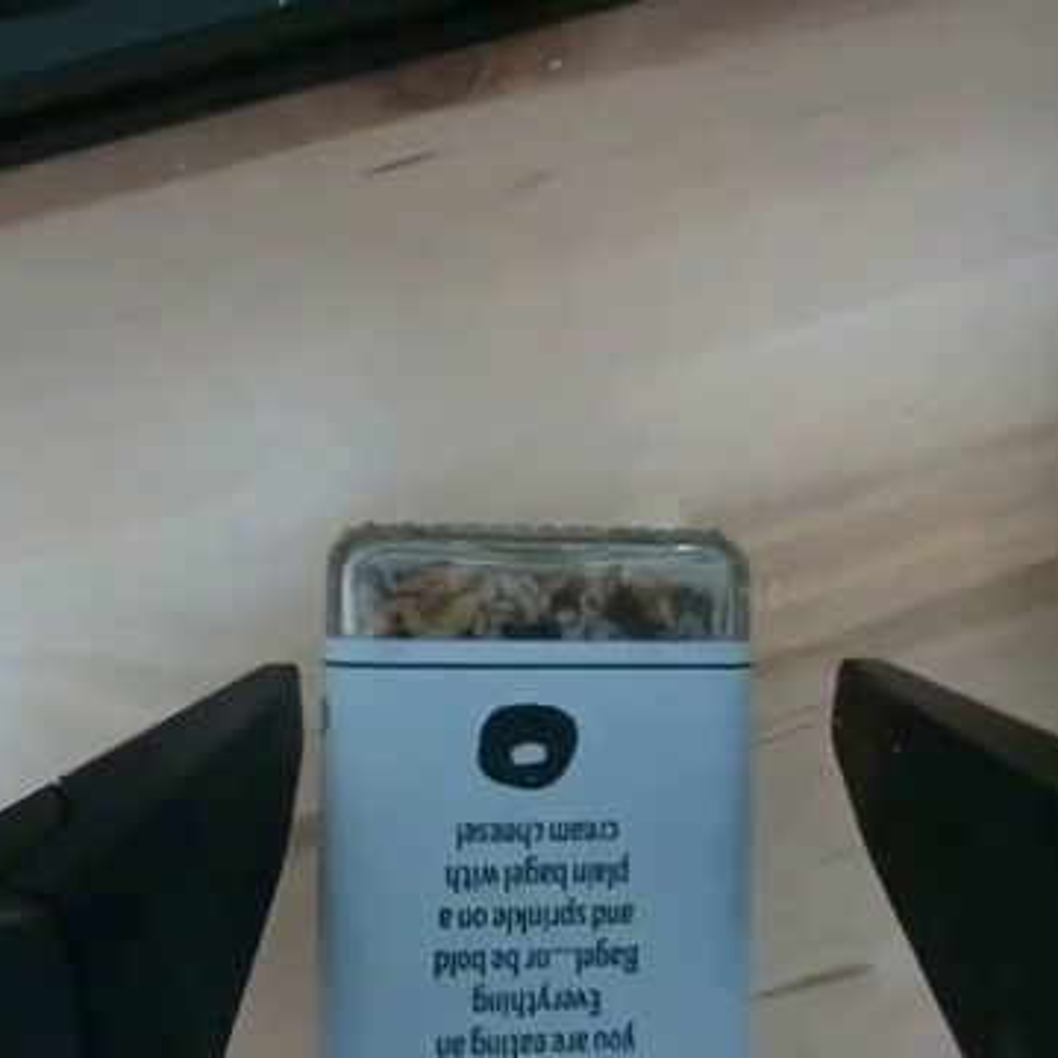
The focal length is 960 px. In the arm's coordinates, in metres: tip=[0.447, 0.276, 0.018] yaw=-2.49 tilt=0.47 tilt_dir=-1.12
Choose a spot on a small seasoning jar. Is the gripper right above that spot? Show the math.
Small seasoning jar: pixel (536, 794)
Spot straight below the gripper: (584, 704)
Gap right in the picture: about -0.009 m
Gap up in the picture: about -0.006 m
Picture right, in the arm's axes = (cos(yaw), sin(yaw)) = (cos(-2.49), sin(-2.49)) = (-0.795, -0.606)
Picture up, in the arm's axes = (-sin(yaw), cos(yaw)) = (0.606, -0.795)
Move = gap right * picture right + gap up * picture up = -0.009 * (-0.795, -0.606) + (-0.006) * (0.606, -0.795) = (0.004, 0.010) m
New position = tip + move = (0.447, 0.276) + (0.004, 0.010) = (0.451, 0.286) m
Length of the move = sqrt(0.004^2 + 0.010^2) = 0.011 m
Lined up (within 0.02 m)? 0.011 < 0.02, so yes
